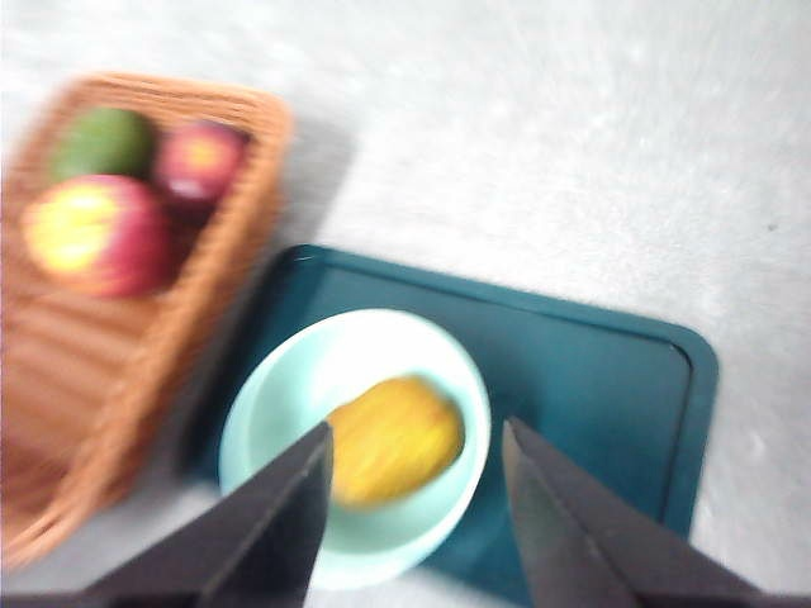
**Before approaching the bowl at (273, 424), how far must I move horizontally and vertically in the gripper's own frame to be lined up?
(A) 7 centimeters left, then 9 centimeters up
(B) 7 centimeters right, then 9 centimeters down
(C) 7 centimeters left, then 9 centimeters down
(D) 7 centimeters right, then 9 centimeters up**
(C)

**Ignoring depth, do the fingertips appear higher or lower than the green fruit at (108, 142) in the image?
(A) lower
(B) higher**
(A)

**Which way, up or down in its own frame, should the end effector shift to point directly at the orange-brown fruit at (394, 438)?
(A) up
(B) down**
(B)

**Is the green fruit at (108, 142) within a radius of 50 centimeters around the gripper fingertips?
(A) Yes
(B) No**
(A)

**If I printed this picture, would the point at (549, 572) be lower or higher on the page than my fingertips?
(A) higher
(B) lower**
(B)

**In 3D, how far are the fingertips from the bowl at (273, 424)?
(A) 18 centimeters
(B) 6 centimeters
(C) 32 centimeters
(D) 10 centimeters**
(A)

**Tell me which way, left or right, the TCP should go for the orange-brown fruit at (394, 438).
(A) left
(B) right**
(A)

